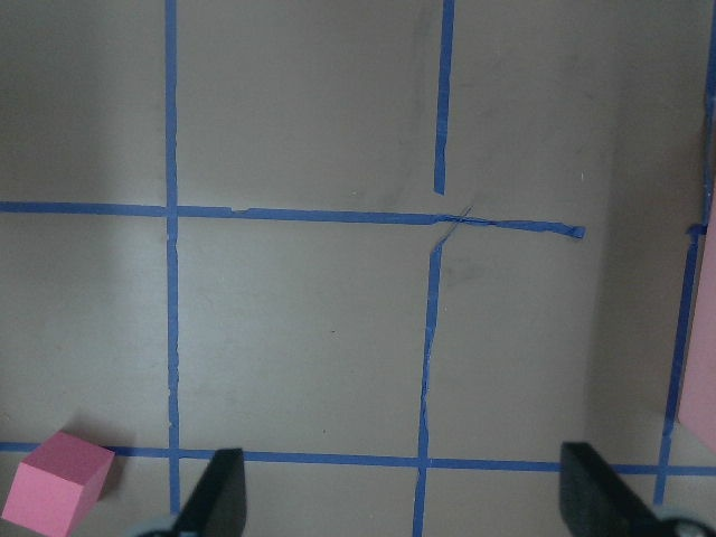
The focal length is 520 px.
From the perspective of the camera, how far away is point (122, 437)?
1.654 feet

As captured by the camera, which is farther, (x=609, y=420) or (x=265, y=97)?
(x=609, y=420)

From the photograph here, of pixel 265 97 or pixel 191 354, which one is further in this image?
pixel 191 354

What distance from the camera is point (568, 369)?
49.3 cm

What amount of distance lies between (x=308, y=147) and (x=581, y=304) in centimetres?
29.2

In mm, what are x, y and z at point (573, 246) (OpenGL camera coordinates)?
(197, 22, -478)

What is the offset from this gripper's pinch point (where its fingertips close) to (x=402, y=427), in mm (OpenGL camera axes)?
(29, -94, -340)

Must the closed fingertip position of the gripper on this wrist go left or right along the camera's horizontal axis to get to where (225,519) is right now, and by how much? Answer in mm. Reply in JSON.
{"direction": "left", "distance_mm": 45}

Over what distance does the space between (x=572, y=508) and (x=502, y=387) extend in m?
0.371

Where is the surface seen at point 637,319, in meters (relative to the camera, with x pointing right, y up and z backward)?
(0.261, -0.046, -0.487)

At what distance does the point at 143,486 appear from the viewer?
1.675 feet

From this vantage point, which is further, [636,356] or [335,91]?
[636,356]

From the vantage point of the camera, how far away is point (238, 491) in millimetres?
140

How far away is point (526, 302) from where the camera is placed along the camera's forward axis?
0.485 m

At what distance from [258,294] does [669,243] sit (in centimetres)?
38.3

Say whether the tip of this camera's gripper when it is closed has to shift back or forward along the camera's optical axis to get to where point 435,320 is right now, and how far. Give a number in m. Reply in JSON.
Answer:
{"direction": "forward", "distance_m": 0.327}

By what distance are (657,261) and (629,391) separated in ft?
0.414

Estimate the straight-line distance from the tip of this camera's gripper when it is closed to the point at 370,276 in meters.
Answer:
0.326

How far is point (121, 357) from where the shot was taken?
494 millimetres

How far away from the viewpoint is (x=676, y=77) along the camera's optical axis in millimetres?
459

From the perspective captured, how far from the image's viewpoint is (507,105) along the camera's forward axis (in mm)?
462

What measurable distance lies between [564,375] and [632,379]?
66 mm

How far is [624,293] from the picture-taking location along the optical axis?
48.4 centimetres

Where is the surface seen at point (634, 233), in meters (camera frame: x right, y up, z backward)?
(0.253, 0.034, -0.477)

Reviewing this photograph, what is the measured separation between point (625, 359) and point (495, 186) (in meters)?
0.208
